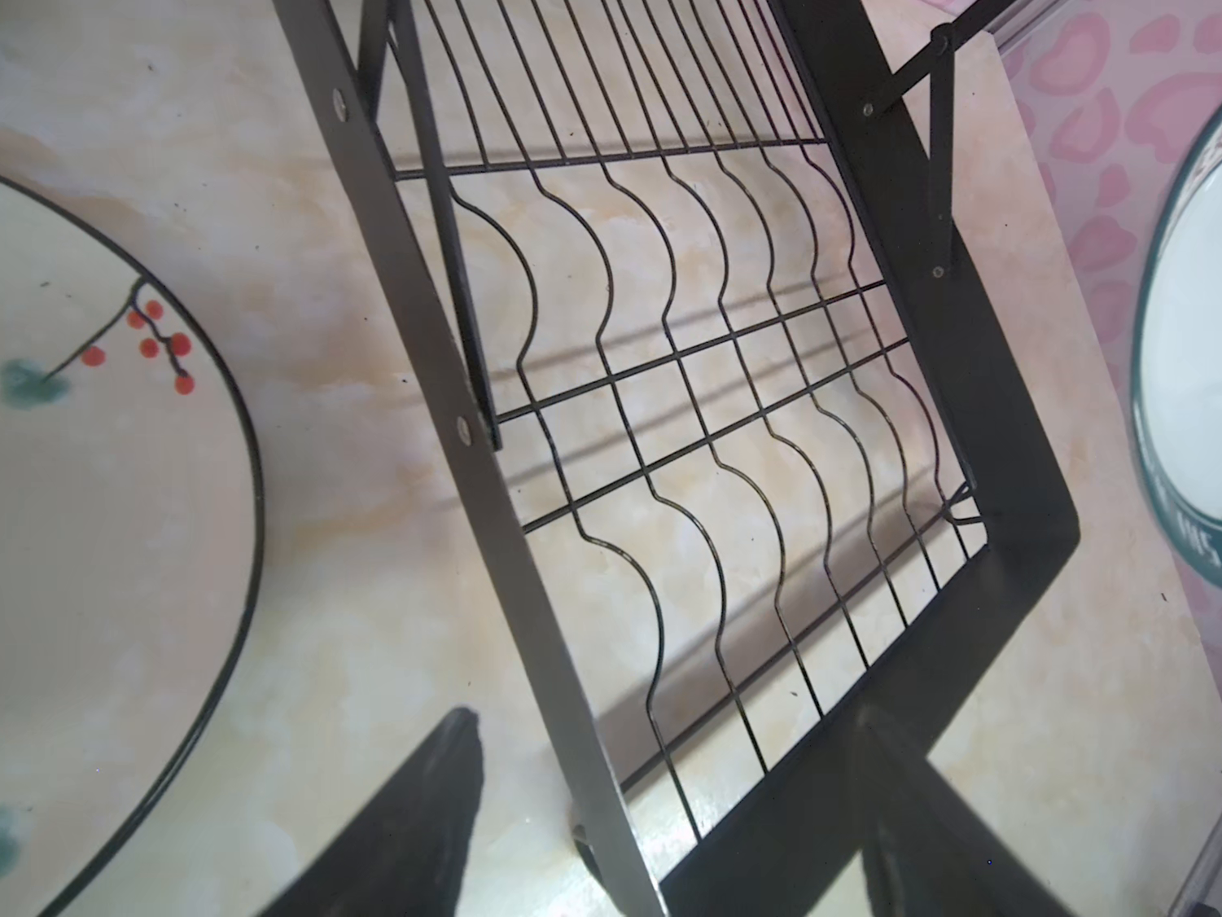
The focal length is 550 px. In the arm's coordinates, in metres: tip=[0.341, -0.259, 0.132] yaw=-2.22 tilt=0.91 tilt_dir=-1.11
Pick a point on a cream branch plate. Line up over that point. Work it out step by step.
Cream branch plate: pixel (70, 463)
Where the gripper would land: (481, 683)
Offset right in the image ≈ -0.117 m
Offset up in the image ≈ 0.058 m
Image right, in the arm's axes = (cos(yaw), sin(yaw)) = (cos(-2.22), sin(-2.22)) = (-0.605, -0.797)
Image up, in the arm's axes = (-sin(yaw), cos(yaw)) = (0.797, -0.605)
Move = offset right * image right + offset up * image up = -0.117 * (-0.605, -0.797) + 0.058 * (0.797, -0.605) = (0.117, 0.058) m
Target = tip + move = (0.341, -0.259) + (0.117, 0.058) = (0.458, -0.201) m
Distance to move = sqrt(0.117^2 + 0.058^2) = 0.131 m
Already lined up (within 0.02 m)? 0.131 >= 0.02, so no
